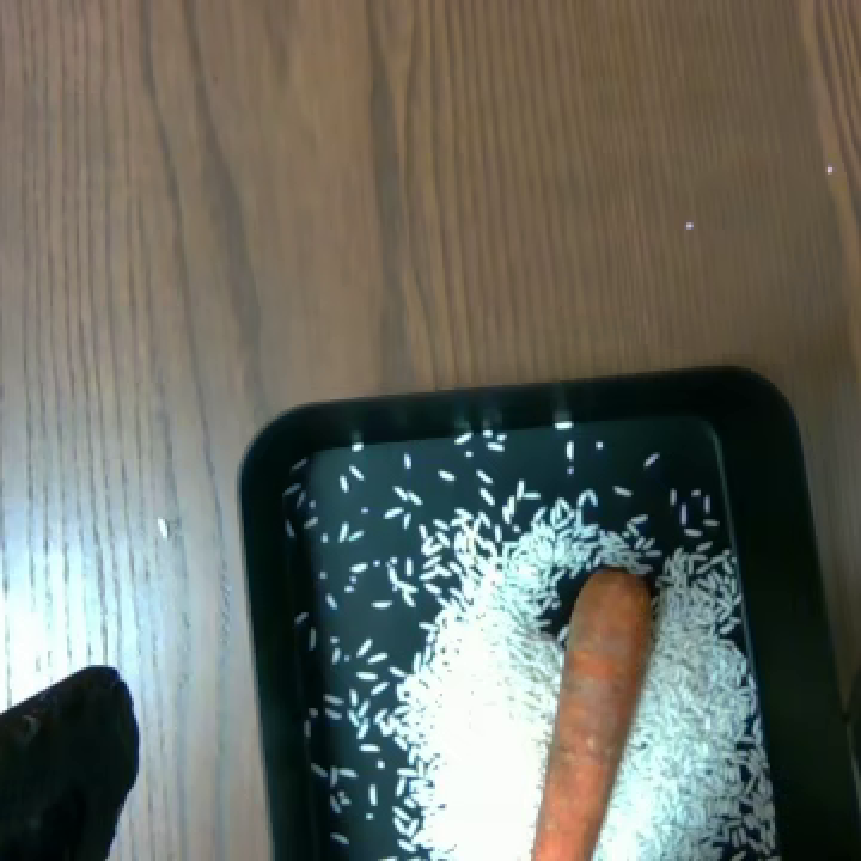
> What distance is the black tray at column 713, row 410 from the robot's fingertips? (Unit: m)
0.222 metres
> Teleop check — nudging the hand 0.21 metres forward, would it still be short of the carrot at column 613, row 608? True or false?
false
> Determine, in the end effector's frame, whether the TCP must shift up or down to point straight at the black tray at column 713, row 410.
down
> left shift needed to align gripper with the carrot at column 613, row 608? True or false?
false
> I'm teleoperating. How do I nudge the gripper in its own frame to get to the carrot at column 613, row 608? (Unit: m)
0.043 metres right; 0.098 metres down; 0.140 metres forward
